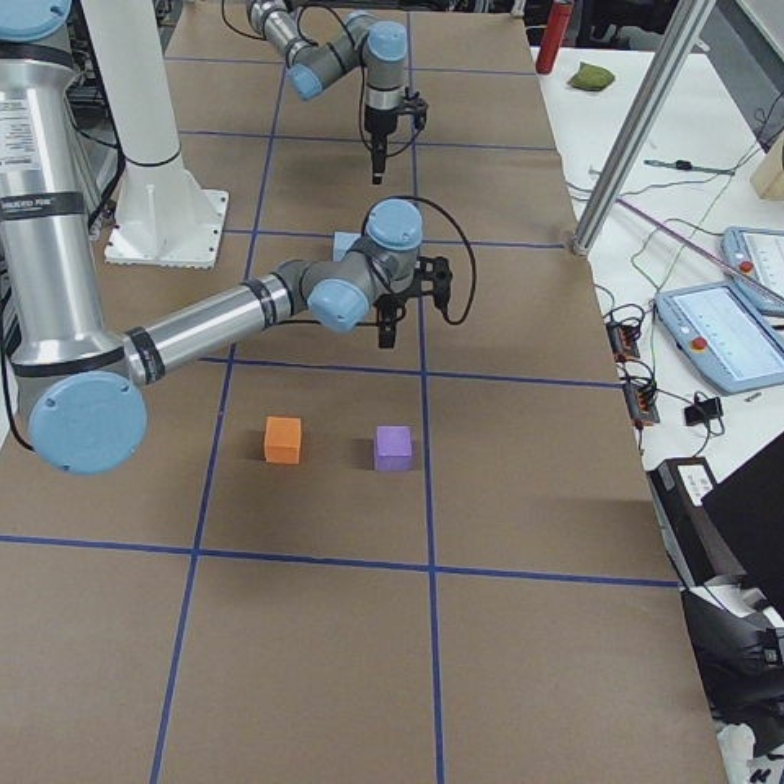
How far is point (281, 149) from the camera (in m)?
1.679
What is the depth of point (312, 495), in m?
1.080
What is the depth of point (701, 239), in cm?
162.2
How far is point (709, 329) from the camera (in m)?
1.412
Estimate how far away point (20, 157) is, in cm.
56.9
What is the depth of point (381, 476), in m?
1.098
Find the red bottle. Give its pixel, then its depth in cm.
(554, 35), 198.7 cm
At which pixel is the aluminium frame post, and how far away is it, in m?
(683, 38), 1.020 m
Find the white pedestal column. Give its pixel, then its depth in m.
(162, 213), 1.364 m
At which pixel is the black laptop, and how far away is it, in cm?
(776, 512), 86.2 cm
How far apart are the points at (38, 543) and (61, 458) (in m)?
0.500
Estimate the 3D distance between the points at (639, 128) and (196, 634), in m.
1.217
